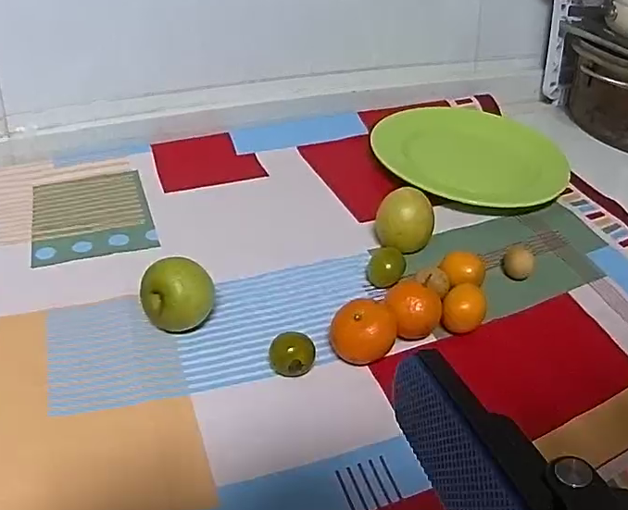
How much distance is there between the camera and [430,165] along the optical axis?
580 millimetres

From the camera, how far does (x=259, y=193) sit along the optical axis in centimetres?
52.9

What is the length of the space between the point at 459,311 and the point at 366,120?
0.328m

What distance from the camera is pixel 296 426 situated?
319 millimetres

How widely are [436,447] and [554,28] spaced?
0.755 metres

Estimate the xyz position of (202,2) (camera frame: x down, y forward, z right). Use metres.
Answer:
(-0.256, 0.531, -0.105)

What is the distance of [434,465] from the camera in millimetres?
102

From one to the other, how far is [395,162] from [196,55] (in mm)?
233

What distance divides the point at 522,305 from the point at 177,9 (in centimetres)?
42.5

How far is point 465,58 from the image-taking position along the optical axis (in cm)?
70.8

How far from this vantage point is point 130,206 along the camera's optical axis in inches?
19.47

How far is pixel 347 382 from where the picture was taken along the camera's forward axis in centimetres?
35.0

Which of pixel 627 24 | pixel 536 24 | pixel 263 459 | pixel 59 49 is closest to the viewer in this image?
pixel 263 459

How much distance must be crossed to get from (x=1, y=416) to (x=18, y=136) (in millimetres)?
336

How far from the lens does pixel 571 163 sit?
62.4 cm

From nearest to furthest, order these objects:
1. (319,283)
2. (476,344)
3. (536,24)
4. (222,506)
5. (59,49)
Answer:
(222,506), (476,344), (319,283), (59,49), (536,24)

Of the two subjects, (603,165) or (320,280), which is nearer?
(320,280)

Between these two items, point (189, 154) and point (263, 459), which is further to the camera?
point (189, 154)

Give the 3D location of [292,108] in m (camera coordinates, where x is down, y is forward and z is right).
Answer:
(-0.162, 0.623, -0.021)

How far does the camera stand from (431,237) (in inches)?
19.05

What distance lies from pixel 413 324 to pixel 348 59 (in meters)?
0.384

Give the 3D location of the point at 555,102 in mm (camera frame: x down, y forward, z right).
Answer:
(-207, 769, 367)

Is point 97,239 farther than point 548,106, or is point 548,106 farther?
point 548,106
